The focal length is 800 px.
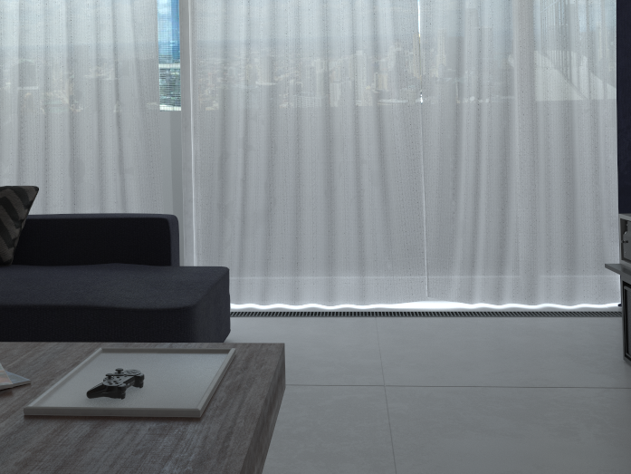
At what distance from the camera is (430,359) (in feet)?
9.90

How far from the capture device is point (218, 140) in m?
3.89

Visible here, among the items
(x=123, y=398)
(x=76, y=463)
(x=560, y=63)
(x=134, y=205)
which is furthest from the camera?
(x=134, y=205)

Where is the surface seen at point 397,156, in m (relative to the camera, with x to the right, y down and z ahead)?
(0.40, -0.39, 3.89)

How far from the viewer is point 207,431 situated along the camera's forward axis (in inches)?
50.8

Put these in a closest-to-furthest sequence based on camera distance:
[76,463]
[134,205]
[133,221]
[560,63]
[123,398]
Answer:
[76,463]
[123,398]
[133,221]
[560,63]
[134,205]

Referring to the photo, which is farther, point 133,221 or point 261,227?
point 261,227

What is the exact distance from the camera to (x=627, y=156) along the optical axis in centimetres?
381

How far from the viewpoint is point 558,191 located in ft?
12.6

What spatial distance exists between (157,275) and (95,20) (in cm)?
159

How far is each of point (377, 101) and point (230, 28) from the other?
0.79m

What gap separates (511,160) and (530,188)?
16 centimetres

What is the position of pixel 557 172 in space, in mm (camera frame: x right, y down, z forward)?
(1140, -309, 3846)

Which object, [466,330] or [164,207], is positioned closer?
[466,330]

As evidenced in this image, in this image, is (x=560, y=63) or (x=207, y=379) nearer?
(x=207, y=379)

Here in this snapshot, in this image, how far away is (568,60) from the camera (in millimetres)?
3739

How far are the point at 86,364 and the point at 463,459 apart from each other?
981 mm

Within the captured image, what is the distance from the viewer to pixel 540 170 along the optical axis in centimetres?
385

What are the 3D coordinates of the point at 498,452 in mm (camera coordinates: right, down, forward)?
(458, 536, 2135)

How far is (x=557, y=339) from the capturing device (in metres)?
3.30

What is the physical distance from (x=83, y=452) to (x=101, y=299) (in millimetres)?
1436

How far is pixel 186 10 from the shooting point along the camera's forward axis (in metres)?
3.95

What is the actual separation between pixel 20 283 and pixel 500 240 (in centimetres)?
219
